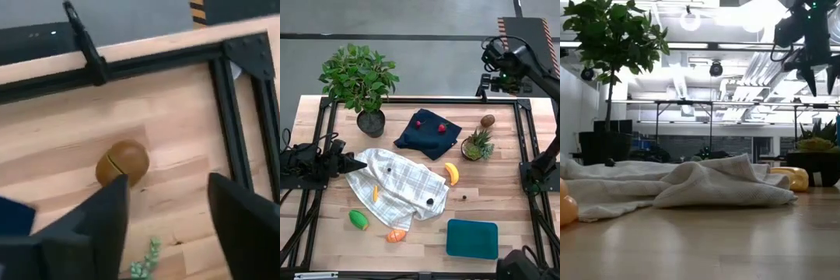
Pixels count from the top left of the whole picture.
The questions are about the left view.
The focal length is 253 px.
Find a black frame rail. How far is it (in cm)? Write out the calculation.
Location: (235, 117)
Opposite edges: (221, 127), (241, 123)
Size in the image = sqrt((241 - 221)^2 + (127 - 123)^2) = 20 px
True size ≈ 2.5 cm
Distance from the camera = focal length * true size / size in the image = 253 * 2.5 / 20 = 31.6 cm
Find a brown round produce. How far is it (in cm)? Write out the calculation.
Location: (122, 162)
Opposite edges: (98, 162), (149, 163)
Size in the image = sqrt((149 - 98)^2 + (163 - 162)^2) = 51 px
True size ≈ 5.8 cm
Distance from the camera = focal length * true size / size in the image = 253 * 5.8 / 51 = 28.8 cm
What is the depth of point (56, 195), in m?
0.315
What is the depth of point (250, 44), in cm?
32.5
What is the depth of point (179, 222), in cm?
34.1
